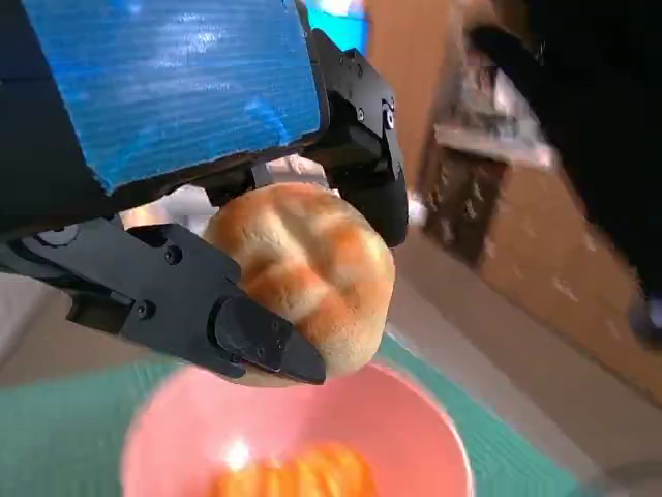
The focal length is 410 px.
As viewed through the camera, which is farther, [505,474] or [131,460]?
[505,474]

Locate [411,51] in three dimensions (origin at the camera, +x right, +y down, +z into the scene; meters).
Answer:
(0.635, -1.556, 3.142)

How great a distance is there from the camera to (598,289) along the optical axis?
2.032 m

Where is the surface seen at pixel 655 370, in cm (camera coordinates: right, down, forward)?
(145.8, 53.3, 179.9)

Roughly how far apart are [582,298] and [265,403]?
226.2 centimetres

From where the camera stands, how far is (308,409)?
324mm

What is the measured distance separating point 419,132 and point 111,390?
3.353 m

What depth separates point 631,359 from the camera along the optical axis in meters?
1.877

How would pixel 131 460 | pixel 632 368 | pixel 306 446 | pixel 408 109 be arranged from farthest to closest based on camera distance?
pixel 408 109, pixel 632 368, pixel 306 446, pixel 131 460

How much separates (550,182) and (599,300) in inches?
28.34

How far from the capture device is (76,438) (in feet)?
1.055

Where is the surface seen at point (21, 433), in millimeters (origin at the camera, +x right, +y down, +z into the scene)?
(-245, 144, 319)

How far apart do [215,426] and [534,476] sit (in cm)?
28.5

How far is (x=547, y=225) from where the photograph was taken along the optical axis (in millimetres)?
2338

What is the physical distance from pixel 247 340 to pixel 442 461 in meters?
0.222

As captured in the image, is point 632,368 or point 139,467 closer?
point 139,467

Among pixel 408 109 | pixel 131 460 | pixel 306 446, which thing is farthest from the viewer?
pixel 408 109

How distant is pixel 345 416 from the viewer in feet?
1.053

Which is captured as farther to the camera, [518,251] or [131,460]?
[518,251]

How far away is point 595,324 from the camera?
2038mm

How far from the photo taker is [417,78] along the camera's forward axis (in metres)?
3.214

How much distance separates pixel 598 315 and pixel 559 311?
22.9cm

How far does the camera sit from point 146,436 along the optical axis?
0.748 feet
